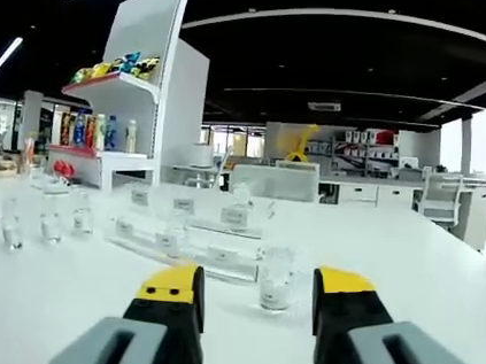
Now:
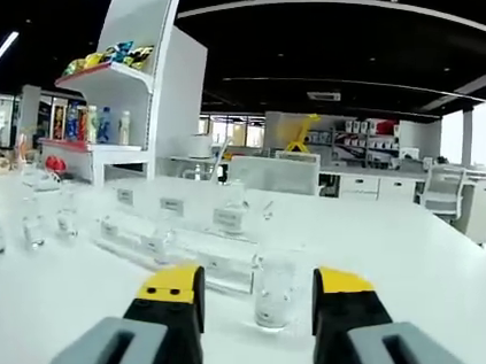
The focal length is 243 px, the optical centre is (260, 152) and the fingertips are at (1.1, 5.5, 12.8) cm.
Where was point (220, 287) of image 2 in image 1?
[226, 277]
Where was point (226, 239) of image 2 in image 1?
[233, 235]
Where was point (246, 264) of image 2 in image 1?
[251, 257]
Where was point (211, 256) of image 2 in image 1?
[220, 250]
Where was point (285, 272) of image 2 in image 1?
[287, 257]
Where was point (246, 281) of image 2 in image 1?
[251, 272]
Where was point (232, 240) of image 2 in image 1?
[238, 236]
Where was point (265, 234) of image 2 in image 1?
[269, 231]
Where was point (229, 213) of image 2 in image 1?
[236, 211]
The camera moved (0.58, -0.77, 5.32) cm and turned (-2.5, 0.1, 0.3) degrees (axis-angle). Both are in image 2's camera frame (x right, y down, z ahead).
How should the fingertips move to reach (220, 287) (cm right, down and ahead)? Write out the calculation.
In image 1: (226, 277)
Lens distortion: too large to triangulate
Depth ~ 31.7 cm
Right of the camera ~ -6.1 cm
Down from the camera ~ 20.1 cm
Offset = (right, down, depth) - fingertips = (-6.1, 20.1, 31.7) - (1.1, 5.5, 12.8) = (-7.2, 14.6, 18.9) cm
Is that point where the fingertips would close? no
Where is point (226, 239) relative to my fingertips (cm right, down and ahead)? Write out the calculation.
In image 1: (233, 235)
Lens distortion: small
With the camera's turn undone = (233, 235) rotated by (2.5, -0.1, -0.3) degrees = (233, 223)
Disparity in y = 223 - 239 = -16 px
Pixels from centre = 223 - 152 = 71 px
Depth = (focal length * move down - pixels from centre * move ahead) / disparity = (243 * (-0.77) - 71 * 5.32) / (-16) = (-187.11 - 377.72) / (-16) = -564.83 / (-16) = 35.3 cm
Right of the camera ~ -5.2 cm
Down from the camera ~ 13.4 cm
Offset = (right, down, depth) - fingertips = (-5.2, 13.4, 35.3) - (1.1, 5.5, 12.8) = (-6.3, 7.9, 22.5) cm
Is that point where the fingertips would close? no
